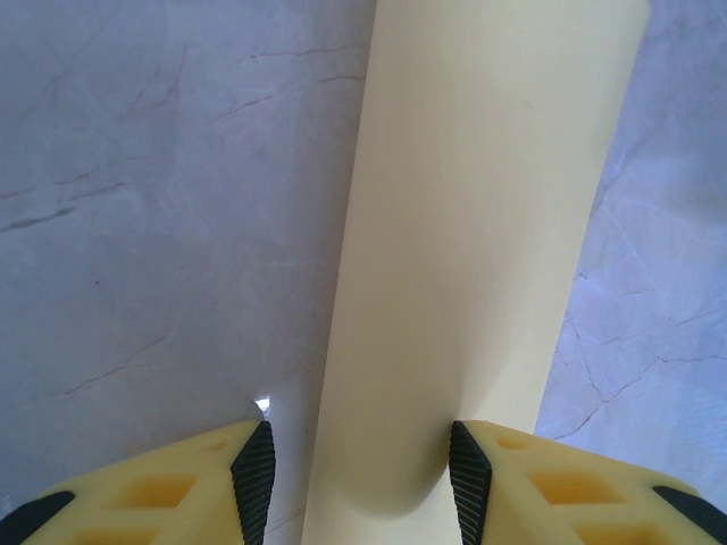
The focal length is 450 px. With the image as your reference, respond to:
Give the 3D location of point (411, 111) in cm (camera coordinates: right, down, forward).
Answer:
(1.1, -3.1, 8.5)

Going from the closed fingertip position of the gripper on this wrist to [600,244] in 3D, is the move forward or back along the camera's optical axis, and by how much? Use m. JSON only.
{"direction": "forward", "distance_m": 0.044}

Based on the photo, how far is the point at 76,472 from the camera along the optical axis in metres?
0.076

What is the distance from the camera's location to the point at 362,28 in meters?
0.080

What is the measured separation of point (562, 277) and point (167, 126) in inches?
4.30

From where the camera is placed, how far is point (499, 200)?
0.335 ft

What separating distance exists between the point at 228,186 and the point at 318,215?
0.018m

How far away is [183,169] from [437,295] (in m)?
0.058

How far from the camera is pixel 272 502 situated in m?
0.099

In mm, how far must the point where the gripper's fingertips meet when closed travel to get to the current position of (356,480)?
16

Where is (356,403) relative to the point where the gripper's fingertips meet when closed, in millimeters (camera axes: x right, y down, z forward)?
(-1, -7, 5)

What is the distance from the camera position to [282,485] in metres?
0.099

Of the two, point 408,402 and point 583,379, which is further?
point 583,379

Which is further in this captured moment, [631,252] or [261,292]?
[631,252]

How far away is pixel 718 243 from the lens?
7.04 inches

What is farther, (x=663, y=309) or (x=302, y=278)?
(x=663, y=309)

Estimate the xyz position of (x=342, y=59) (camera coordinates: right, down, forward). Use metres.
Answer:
(-0.003, -0.038, 0.079)

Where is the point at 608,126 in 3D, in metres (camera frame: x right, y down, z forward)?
(0.069, -0.040, 0.121)

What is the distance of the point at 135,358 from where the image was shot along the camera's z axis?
2.97 inches

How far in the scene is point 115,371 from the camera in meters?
0.074

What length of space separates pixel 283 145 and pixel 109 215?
0.099 ft

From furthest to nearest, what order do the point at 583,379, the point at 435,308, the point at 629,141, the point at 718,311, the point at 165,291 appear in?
the point at 718,311 > the point at 583,379 > the point at 629,141 > the point at 435,308 > the point at 165,291

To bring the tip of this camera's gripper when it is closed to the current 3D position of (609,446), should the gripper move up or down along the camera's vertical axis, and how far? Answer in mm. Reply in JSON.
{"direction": "down", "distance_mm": 35}

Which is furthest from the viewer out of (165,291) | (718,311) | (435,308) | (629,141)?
(718,311)

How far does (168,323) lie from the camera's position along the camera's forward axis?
77 mm

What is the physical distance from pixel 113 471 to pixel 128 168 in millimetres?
46

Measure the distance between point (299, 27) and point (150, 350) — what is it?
0.198 feet
